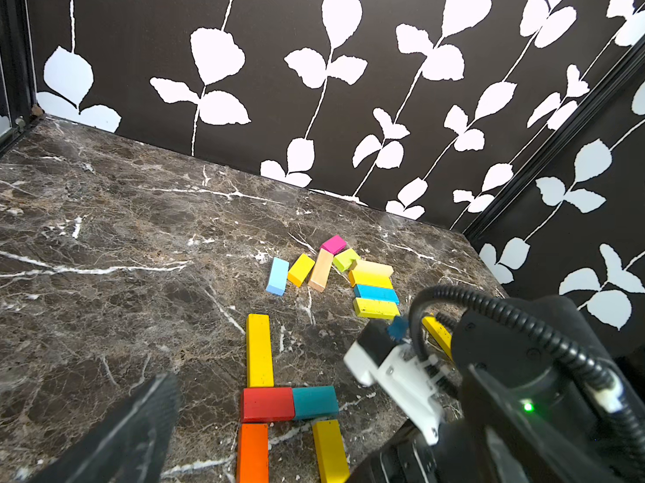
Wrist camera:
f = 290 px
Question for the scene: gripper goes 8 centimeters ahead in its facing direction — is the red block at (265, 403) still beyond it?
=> Yes
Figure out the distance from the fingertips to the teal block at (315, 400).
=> 31.0 centimeters
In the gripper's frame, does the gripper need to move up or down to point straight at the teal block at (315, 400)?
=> Down
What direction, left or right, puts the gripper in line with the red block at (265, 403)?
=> Left
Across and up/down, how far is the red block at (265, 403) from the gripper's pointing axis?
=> 5.6 centimeters to the left / 24.0 centimeters down
